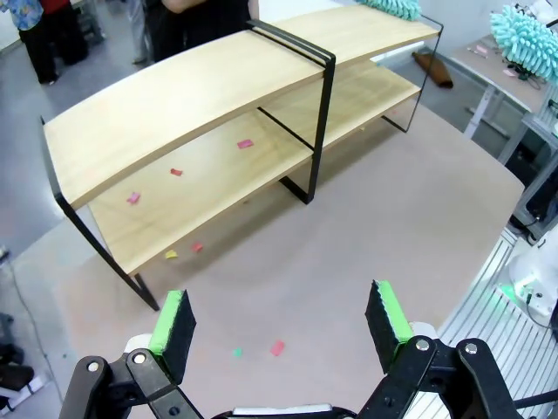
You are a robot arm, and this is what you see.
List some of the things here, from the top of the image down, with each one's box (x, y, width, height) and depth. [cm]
- wooden shelf: [44, 6, 394, 202], 35.8 cm
- brown cloth: [412, 52, 41, 37], 258.2 cm
- wooden shelf: [263, 60, 157, 89], 71.0 cm
- wooden shelf: [90, 111, 222, 162], 49.7 cm
- pink paper scrap: [237, 140, 17, 9], 59.6 cm
- pink paper scrap: [270, 340, 15, 16], 53.8 cm

